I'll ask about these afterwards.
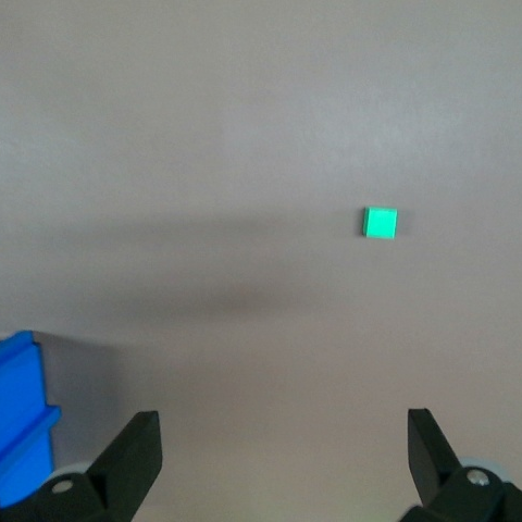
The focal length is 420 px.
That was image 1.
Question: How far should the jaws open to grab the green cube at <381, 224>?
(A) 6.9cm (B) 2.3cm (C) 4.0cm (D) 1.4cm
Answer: (C)

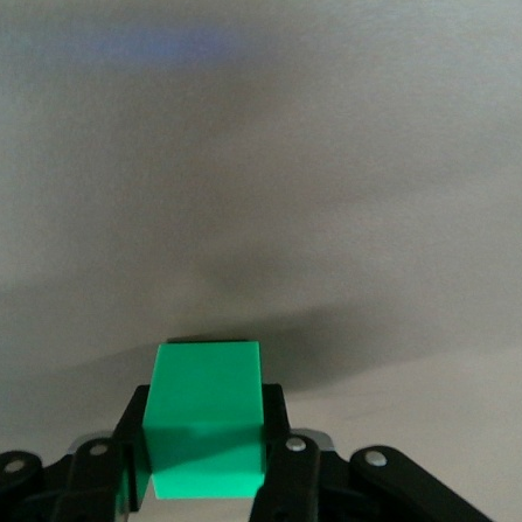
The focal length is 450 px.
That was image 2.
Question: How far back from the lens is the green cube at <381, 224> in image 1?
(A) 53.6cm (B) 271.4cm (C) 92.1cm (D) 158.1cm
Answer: (A)

